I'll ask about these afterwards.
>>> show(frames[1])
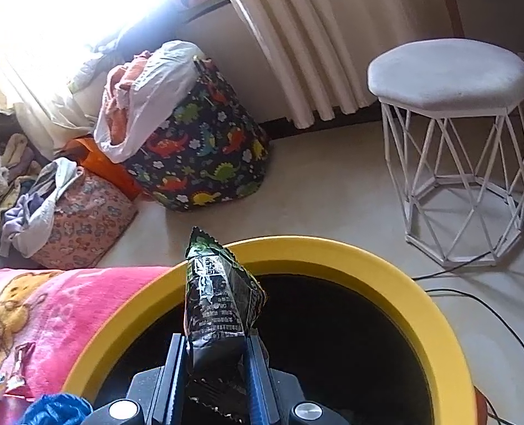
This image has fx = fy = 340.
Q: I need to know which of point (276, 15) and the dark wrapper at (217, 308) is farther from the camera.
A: point (276, 15)
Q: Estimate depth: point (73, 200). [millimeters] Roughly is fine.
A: ~1325 millimeters
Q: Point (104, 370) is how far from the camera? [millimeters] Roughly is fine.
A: ~222 millimeters
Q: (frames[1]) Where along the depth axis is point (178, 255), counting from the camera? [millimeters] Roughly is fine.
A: ~1201 millimeters
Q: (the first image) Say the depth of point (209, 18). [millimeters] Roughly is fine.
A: ~1166 millimeters
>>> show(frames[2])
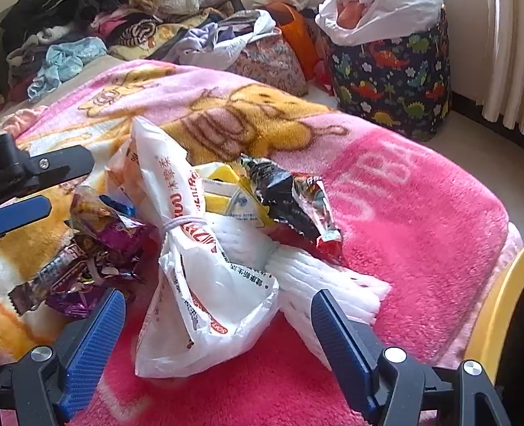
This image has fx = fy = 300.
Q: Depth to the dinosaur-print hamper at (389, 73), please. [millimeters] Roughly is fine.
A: ~889 millimeters
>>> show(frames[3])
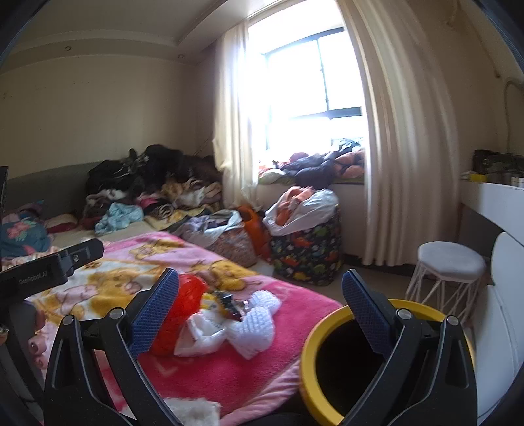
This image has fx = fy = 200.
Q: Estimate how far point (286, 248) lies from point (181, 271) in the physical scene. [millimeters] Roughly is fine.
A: ~886 millimeters
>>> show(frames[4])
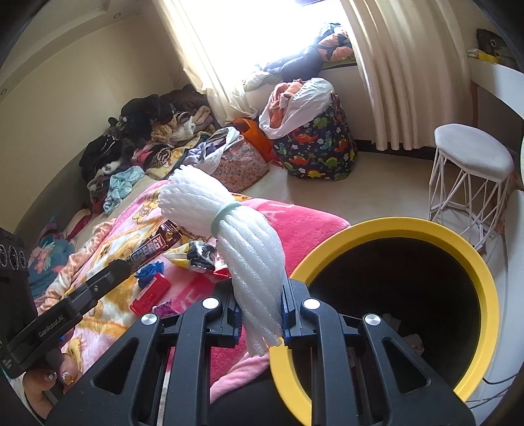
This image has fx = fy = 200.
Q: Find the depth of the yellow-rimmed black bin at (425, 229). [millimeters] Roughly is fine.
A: ~196 millimeters
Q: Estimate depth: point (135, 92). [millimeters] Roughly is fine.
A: ~1792 millimeters
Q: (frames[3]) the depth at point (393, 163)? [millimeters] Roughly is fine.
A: ~1016 millimeters
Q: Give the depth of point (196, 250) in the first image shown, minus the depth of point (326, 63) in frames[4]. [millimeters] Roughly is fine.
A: -839 millimeters
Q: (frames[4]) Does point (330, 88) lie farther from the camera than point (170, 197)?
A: yes
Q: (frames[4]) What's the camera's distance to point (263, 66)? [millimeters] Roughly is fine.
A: ~1519 millimeters
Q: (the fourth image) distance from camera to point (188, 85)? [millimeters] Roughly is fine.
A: ~1704 millimeters
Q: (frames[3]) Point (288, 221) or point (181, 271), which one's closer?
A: point (181, 271)
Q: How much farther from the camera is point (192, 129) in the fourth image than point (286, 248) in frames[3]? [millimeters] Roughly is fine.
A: 315 millimeters
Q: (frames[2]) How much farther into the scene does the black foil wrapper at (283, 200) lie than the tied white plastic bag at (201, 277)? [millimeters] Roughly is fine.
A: ~22 millimeters
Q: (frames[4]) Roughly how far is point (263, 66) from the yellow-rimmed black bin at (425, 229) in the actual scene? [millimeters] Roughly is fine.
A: ~1954 millimeters
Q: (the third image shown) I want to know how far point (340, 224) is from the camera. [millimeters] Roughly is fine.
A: ~1330 millimeters
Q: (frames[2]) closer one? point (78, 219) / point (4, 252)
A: point (78, 219)
